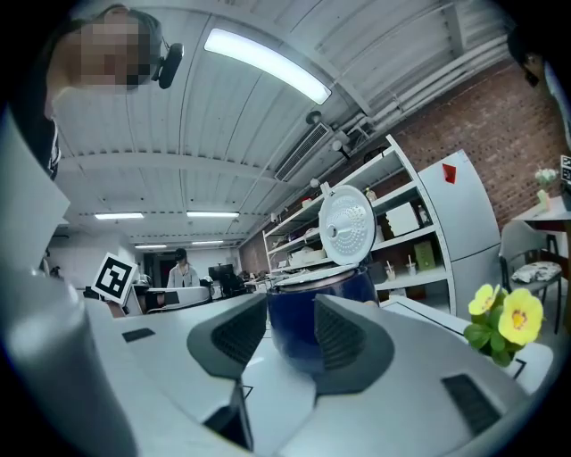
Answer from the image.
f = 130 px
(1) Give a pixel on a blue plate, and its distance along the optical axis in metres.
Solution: not in view
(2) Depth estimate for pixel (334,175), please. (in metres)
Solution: 2.3
